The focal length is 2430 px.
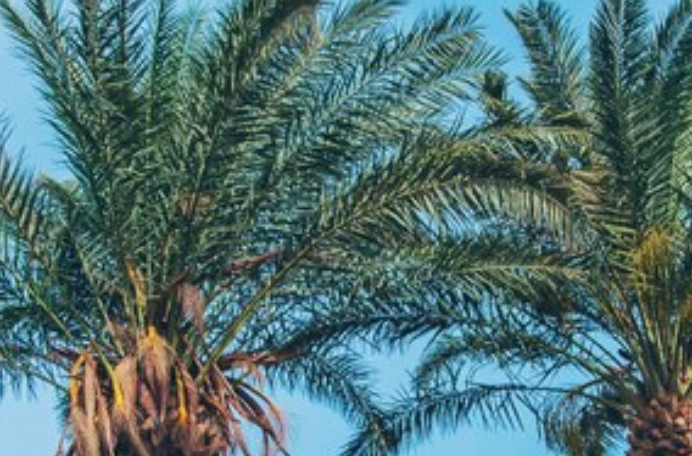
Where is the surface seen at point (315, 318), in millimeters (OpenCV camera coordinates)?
(-316, 936, 25204)

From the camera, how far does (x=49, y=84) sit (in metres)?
23.7

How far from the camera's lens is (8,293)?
24.0 meters

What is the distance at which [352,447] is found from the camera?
2812 cm

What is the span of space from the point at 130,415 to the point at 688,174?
6625mm

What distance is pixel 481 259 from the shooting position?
2400cm

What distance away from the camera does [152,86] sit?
2405cm

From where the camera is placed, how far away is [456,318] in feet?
83.0

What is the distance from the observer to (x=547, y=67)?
27.9 metres

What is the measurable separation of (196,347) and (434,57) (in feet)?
12.8

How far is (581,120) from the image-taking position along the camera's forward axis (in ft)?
87.4

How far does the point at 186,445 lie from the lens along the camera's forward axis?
2299 cm

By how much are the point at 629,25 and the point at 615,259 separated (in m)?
2.73

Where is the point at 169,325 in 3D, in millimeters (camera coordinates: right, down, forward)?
(-1724, 951, 23671)

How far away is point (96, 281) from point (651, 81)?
6253mm

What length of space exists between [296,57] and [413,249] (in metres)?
2.30

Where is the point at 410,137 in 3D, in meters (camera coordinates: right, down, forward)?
(0.64, -0.89, 23.99)

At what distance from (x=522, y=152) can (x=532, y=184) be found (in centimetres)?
178
